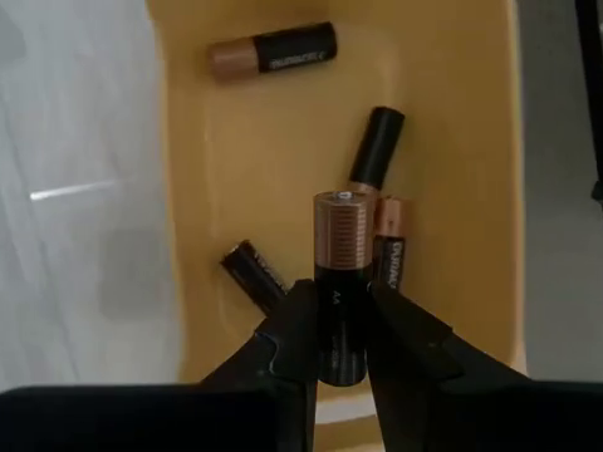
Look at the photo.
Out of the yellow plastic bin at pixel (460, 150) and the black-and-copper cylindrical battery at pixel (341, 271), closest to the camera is the black-and-copper cylindrical battery.
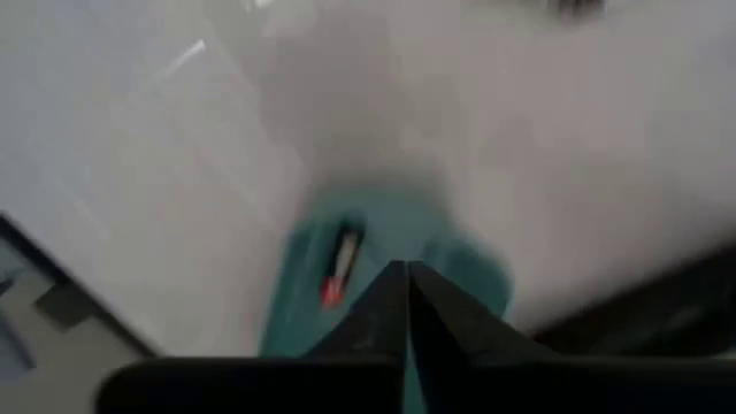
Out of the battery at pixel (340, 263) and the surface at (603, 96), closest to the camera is the surface at (603, 96).
